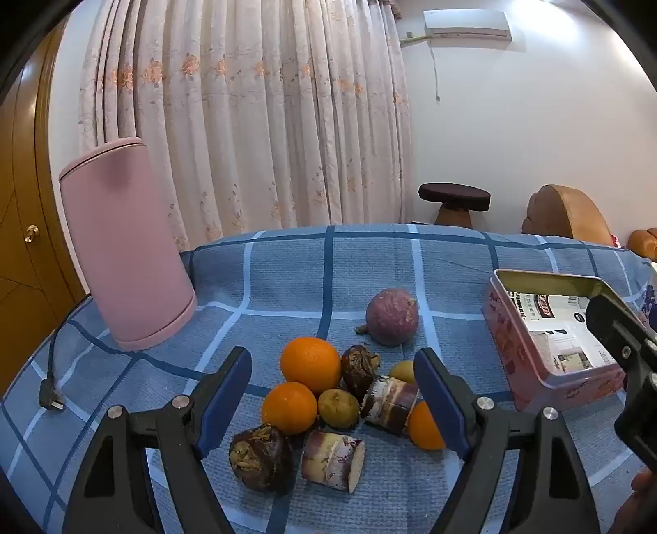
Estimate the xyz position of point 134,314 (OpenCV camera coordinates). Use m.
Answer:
(-0.217, 0.035, 0.216)

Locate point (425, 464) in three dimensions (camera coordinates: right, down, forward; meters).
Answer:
(0.060, 0.114, 0.121)

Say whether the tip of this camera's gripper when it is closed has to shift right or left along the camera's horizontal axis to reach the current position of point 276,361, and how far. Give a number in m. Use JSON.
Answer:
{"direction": "left", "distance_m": 0.048}

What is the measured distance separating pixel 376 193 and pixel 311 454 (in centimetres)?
201.0

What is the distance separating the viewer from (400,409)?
136 millimetres

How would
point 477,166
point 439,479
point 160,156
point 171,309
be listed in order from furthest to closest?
1. point 477,166
2. point 160,156
3. point 171,309
4. point 439,479

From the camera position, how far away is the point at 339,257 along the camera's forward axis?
0.297 metres

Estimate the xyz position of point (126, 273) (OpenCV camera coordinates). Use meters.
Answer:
(-0.214, -0.010, 0.201)

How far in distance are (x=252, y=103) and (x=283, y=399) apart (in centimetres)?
118.0

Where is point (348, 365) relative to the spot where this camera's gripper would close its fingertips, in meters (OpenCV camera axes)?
(0.013, 0.022, 0.036)

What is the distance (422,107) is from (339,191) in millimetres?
1493

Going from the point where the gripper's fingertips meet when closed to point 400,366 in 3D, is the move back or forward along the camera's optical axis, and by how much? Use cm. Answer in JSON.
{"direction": "forward", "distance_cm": 4.5}

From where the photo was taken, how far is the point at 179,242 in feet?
2.677

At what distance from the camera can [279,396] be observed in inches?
5.77

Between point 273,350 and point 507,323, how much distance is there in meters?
0.216

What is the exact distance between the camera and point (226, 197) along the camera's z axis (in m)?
0.958

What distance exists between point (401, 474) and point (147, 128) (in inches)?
41.05

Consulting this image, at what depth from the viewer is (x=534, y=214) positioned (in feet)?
4.514

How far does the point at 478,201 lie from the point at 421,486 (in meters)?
2.056

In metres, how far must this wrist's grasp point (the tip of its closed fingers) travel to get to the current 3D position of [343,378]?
0.052

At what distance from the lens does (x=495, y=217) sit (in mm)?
2060

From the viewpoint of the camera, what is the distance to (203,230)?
89.9cm

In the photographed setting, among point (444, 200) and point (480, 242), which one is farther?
point (444, 200)

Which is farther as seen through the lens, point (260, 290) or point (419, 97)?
point (419, 97)

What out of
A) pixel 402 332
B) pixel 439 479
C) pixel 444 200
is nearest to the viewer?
pixel 439 479

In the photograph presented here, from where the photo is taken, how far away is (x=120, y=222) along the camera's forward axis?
0.182 m

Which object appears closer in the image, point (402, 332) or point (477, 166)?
point (402, 332)
